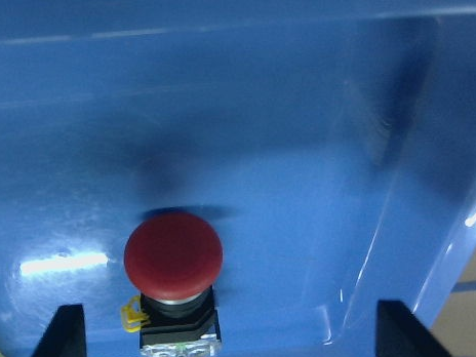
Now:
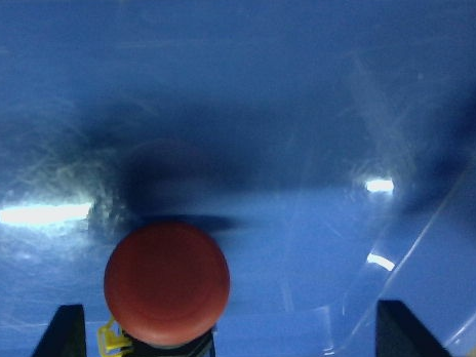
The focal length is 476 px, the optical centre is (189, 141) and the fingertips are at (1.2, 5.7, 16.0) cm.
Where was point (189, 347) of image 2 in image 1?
[195, 316]
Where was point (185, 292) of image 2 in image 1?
[186, 260]
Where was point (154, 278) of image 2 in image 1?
[161, 252]
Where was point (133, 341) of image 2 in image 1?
[150, 312]
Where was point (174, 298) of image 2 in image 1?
[178, 264]
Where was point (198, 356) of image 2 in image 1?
[204, 326]
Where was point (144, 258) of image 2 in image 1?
[153, 237]
